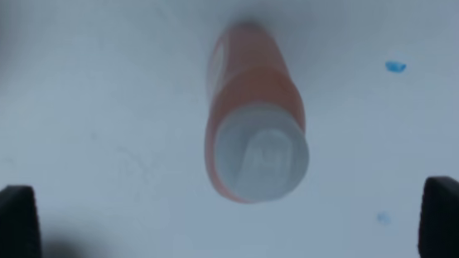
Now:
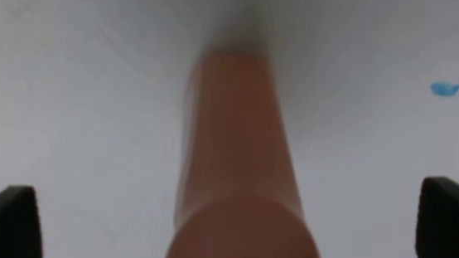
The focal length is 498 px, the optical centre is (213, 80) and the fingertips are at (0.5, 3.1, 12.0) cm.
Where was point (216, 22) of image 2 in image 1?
[237, 9]
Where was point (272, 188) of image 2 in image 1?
[276, 67]
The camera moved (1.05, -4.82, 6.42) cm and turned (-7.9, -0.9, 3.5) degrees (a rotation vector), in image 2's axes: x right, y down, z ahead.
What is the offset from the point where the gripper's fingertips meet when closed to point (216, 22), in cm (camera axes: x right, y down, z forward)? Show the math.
In image 1: (237, 9)
Lens distortion: small
Without the rotation = (237, 9) rotated by (7.9, 0.9, -3.5) degrees = (239, -65)
Disparity in y = -65 − 22 = -87 px
Pixels from centre = -65 − 80 = -145 px
Depth = (focal length × move down − pixels from centre × move ahead) ÷ disparity = (498 × (-4.82) − (-145) × 6.42) ÷ (-87) = (-2400.36 − (-930.9)) ÷ (-87) = -1469.46 ÷ (-87) = 16.9 cm
Right of the camera = (x − centre x) × depth ÷ focal length = (216 − 213) × 16.9 ÷ 498 = 0.1 cm
Down from the camera = (y − centre y) × depth ÷ focal length = (22 − 80) × 16.9 ÷ 498 = -2.0 cm
From the fingertips = (right, down, depth) − fingertips = (0.1, -2.0, 16.9) − (0.5, 3.1, 12.0) = (-0.4, -5.1, 4.9) cm
Between the fingers? no
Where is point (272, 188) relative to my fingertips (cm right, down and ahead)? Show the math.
In image 1: (276, 67)
Lens distortion: small
Without the rotation = (276, 67) rotated by (7.9, 0.9, -3.5) degrees = (282, -7)
Disparity in y = -7 − 188 = -195 px
Pixels from centre = -7 − 80 = -87 px
Depth = (focal length × move down − pixels from centre × move ahead) ÷ disparity = (498 × (-4.82) − (-87) × 6.42) ÷ (-195) = (-2400.36 − (-558.54)) ÷ (-195) = -1841.82 ÷ (-195) = 9.4 cm
Right of the camera = (x − centre x) × depth ÷ focal length = (272 − 213) × 9.4 ÷ 498 = 1.1 cm
Down from the camera = (y − centre y) × depth ÷ focal length = (188 − 80) × 9.4 ÷ 498 = 2.0 cm
From the fingertips = (right, down, depth) − fingertips = (1.1, 2.0, 9.4) − (0.5, 3.1, 12.0) = (0.6, -1.1, -2.6) cm
Between the fingers? no
